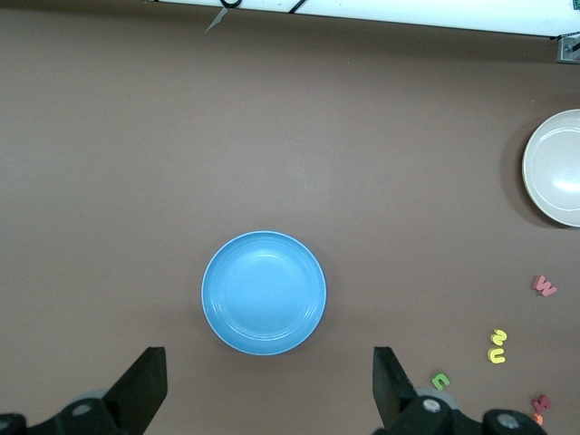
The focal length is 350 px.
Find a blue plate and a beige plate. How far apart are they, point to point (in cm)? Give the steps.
Blue plate: at (262, 293), depth: about 57.4 cm
Beige plate: at (557, 169), depth: about 59.0 cm
Gap in the image plane: about 54.0 cm
Depth gap = 59.0 - 57.4 = 1.6 cm
Distance = sqrt(gap in the image plane^2 + depth gap^2) = sqrt(54.0^2 + 1.6^2) = 54.0 cm
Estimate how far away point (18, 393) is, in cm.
56.6
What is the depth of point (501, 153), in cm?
59.5
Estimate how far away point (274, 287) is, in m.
0.575
